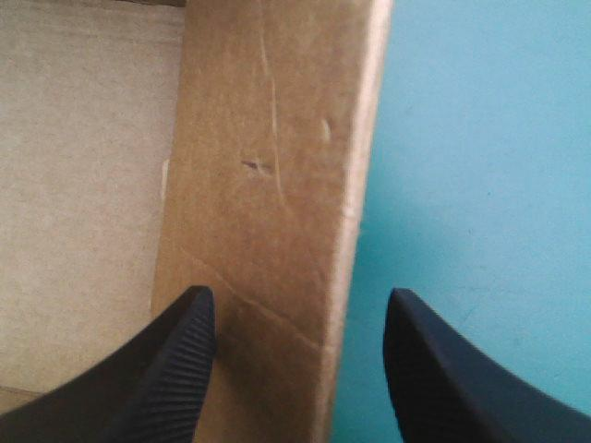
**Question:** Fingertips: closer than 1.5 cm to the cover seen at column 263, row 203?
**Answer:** no

